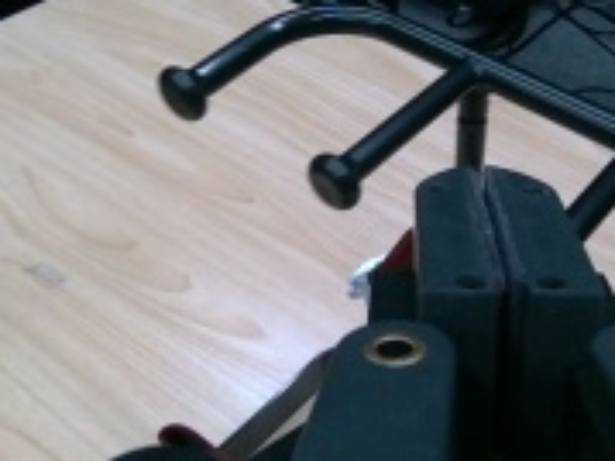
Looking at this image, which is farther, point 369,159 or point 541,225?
point 369,159

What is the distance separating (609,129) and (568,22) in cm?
167.8

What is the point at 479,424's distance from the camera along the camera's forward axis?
8.1cm

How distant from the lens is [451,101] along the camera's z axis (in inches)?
6.59

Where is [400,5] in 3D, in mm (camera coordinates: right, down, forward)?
(213, -515, 1682)

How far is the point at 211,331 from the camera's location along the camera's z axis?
360 mm

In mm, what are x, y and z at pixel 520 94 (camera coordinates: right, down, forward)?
(48, -31, 164)

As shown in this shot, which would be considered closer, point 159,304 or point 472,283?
point 472,283

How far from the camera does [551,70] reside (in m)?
1.542

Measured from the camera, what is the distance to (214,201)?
0.422m

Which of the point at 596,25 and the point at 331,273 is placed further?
the point at 596,25

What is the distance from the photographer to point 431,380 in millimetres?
67

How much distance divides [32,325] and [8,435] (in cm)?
5.7

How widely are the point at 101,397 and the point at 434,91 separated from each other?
0.235 metres

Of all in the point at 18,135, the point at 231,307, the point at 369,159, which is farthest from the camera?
the point at 18,135

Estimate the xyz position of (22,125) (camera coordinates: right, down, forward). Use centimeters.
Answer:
(-17.1, -6.4, 48.1)

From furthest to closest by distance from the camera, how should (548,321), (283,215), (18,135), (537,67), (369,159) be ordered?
(537,67), (18,135), (283,215), (369,159), (548,321)

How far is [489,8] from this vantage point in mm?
1553

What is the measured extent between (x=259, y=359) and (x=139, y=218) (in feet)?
0.385

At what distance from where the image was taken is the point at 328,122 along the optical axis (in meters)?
0.463

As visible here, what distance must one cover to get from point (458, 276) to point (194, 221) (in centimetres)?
33.9

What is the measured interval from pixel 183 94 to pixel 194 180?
0.264 m

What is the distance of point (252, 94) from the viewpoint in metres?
0.489
